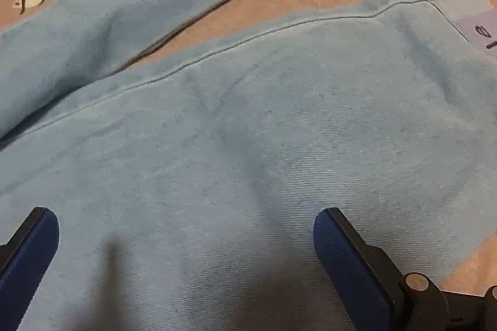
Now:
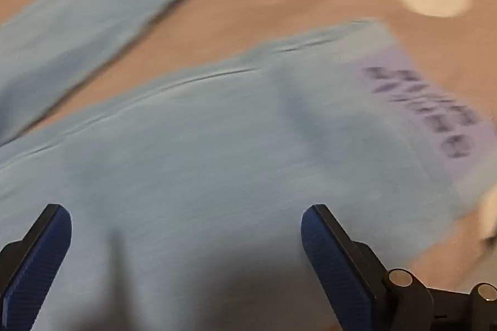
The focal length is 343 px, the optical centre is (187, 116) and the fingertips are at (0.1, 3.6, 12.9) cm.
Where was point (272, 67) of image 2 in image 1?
[391, 16]
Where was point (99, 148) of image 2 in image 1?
[224, 79]
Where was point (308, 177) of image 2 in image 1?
[435, 114]
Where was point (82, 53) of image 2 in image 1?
out of view
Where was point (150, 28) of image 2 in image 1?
out of view
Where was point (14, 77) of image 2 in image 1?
[117, 9]
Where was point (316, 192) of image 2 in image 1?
[443, 126]
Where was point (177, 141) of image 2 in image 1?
[311, 73]
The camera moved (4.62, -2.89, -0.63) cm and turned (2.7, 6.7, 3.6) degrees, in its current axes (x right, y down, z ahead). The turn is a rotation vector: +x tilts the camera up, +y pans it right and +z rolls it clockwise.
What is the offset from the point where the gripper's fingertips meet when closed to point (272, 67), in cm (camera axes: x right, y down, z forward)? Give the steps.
In image 1: (391, 16)
Lens distortion: too large to triangulate
Estimated depth ~ 18.9 cm
Right of the camera ~ 4.8 cm
Down from the camera ~ -2.8 cm
From the fingertips = (right, down, depth) - fingertips = (4.8, -2.8, 18.9) - (0.1, 3.6, 12.9) = (4.7, -6.4, 6.0) cm
Is that point where the fingertips would close? no
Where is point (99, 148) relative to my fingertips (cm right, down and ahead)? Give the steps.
In image 1: (224, 79)
Lens distortion: small
Corrected for the turn = (224, 79) rotated by (-2.7, -6.7, -3.6) degrees = (182, 94)
Disparity in x = 182 - 99 = 83 px
Pixels from centre = 182 - 187 = -5 px
Depth = (focal length * move right - pixels from centre * move ahead) / disparity = (343 * 4.62 - (-5) * (-0.63)) / 83 = (1584.66 - 3.15) / 83 = 1581.51 / 83 = 19.1 cm
Right of the camera = (x - centre x) * depth / focal length = (99 - 187) * 19.1 / 343 = -4.9 cm
Down from the camera = (y - centre y) * depth / focal length = (148 - 116) * 19.1 / 343 = 1.8 cm
From the fingertips = (right, down, depth) - fingertips = (-4.9, 1.8, 19.1) - (0.1, 3.6, 12.9) = (-5.0, -1.8, 6.2) cm
Is that point where the fingertips would close? no
